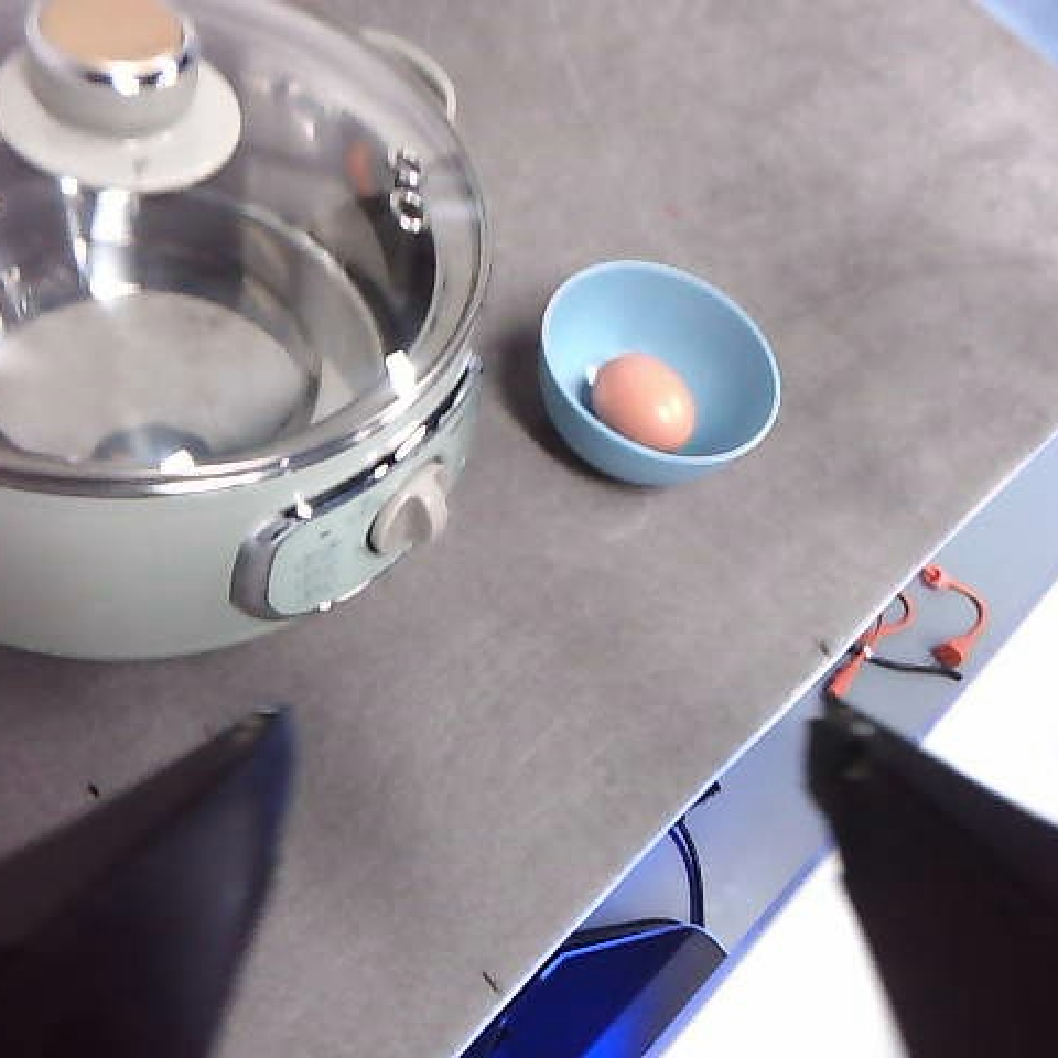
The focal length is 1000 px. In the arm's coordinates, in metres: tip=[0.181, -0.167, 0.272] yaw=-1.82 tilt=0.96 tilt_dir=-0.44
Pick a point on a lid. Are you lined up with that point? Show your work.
Lid: at (162, 247)
Going straight down, the gripper lands at: (363, 1018)
Error right in the image: about -0.117 m
Error up in the image: about 0.280 m
Image right, in the arm's axes = (cos(yaw), sin(yaw)) = (cos(-1.82), sin(-1.82)) = (-0.247, -0.969)
Image up, in the arm's axes = (-sin(yaw), cos(yaw)) = (0.969, -0.247)
Move = error right * image right + error up * image up = -0.117 * (-0.247, -0.969) + 0.280 * (0.969, -0.247) = (0.300, 0.044) m
Target = tip + move = (0.181, -0.167) + (0.300, 0.044) = (0.481, -0.123) m
Length of the move = sqrt(0.300^2 + 0.044^2) = 0.303 m
Lined up (within 0.02 m)? 0.303 >= 0.02, so no
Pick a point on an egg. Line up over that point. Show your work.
Egg: at (640, 397)
Going straight down, the gripper lands at: (363, 1018)
Error right in the image: about 0.098 m
Error up in the image: about 0.257 m
Image right, in the arm's axes = (cos(yaw), sin(yaw)) = (cos(-1.82), sin(-1.82)) = (-0.247, -0.969)
Image up, in the arm's axes = (-sin(yaw), cos(yaw)) = (0.969, -0.247)
Move = error right * image right + error up * image up = 0.098 * (-0.247, -0.969) + 0.257 * (0.969, -0.247) = (0.225, -0.158) m
Target = tip + move = (0.181, -0.167) + (0.225, -0.158) = (0.406, -0.325) m
Length of the move = sqrt(0.225^2 + (-0.158)^2) = 0.275 m
Lined up before moving (within 0.02 m)? 0.275 >= 0.02, so no
